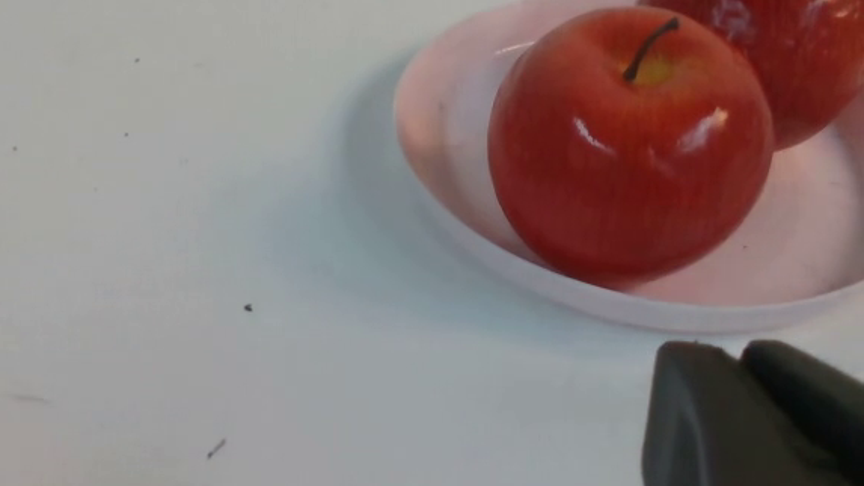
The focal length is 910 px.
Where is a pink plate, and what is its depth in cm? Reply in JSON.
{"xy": [792, 261], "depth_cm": 29.3}
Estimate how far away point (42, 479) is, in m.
0.234
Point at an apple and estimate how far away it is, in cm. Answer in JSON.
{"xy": [631, 126], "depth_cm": 23.6}
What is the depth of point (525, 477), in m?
0.235
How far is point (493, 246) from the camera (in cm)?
27.8
